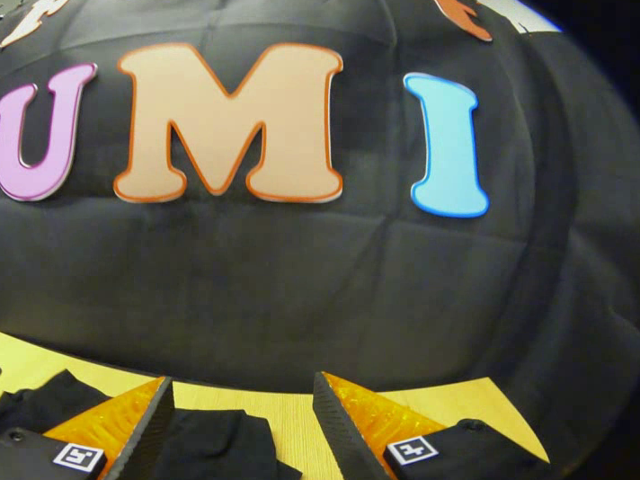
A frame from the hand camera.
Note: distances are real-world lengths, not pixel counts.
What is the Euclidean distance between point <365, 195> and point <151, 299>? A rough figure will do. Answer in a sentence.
distance from point <365, 195> to point <151, 299> is roughly 39 centimetres
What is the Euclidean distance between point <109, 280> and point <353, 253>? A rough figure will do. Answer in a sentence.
distance from point <109, 280> to point <353, 253> is roughly 41 centimetres
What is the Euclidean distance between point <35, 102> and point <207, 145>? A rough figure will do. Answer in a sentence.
distance from point <35, 102> to point <207, 145> is roughly 40 centimetres
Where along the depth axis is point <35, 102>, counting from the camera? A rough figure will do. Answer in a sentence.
The estimated depth of point <35, 102> from the camera is 32 centimetres.
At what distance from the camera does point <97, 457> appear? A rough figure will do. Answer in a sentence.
In this image, the depth of point <97, 457> is roughly 4 centimetres.
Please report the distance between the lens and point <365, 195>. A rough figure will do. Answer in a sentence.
By my estimate, point <365, 195> is 47 centimetres from the camera.
